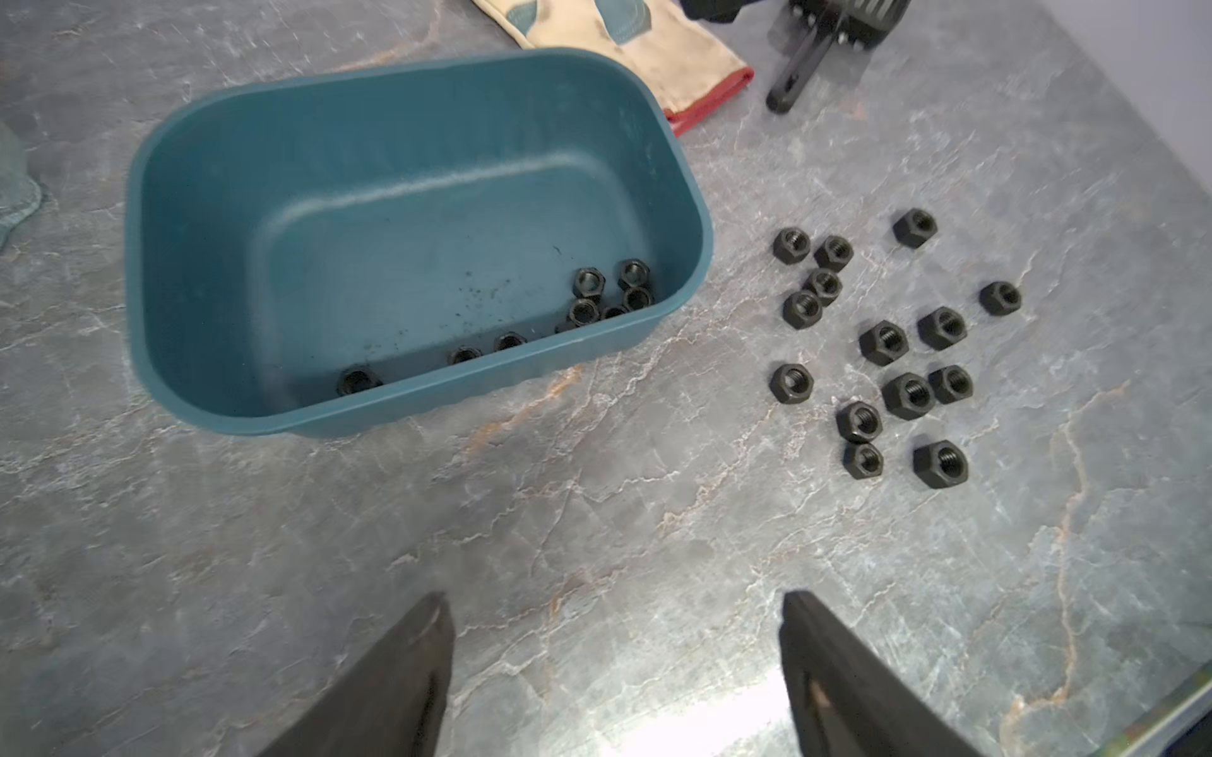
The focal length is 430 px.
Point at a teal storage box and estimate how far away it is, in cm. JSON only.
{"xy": [368, 219], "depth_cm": 25.8}
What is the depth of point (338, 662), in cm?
18.9
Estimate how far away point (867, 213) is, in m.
0.32
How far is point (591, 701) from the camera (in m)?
0.20
